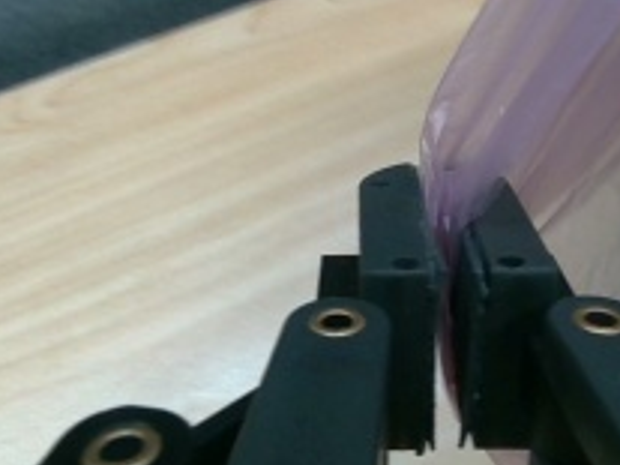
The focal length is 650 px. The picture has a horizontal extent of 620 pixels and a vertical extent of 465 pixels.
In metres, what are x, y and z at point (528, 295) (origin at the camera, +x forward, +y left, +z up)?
(0.077, -0.027, -0.008)

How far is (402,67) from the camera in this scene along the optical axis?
0.910 ft

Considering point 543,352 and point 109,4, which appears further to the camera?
point 109,4

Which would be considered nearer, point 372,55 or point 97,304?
point 97,304

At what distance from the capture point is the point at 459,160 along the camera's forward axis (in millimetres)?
96

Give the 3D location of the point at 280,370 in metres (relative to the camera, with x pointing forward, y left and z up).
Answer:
(0.067, 0.003, -0.014)

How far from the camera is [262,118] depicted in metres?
0.267

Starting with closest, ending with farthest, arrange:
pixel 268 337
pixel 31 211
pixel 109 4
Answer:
pixel 268 337 < pixel 31 211 < pixel 109 4

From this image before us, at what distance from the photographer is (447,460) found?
0.621 ft

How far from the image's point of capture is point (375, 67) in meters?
0.279

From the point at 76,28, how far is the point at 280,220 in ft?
4.042

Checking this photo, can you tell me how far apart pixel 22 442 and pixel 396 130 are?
0.168 meters

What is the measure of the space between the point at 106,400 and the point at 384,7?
8.15 inches

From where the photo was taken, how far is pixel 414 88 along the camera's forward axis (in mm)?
270

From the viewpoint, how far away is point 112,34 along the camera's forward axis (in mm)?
1300

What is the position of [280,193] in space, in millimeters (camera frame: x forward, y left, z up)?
(246, 10, 15)

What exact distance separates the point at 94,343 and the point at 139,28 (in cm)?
120.0

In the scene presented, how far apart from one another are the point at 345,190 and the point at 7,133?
0.140 metres

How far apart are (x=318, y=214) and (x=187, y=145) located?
0.063 meters

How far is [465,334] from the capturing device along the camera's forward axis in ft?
0.274

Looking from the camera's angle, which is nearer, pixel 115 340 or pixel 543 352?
pixel 543 352

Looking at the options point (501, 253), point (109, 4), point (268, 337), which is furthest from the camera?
point (109, 4)

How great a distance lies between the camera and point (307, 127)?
0.862ft
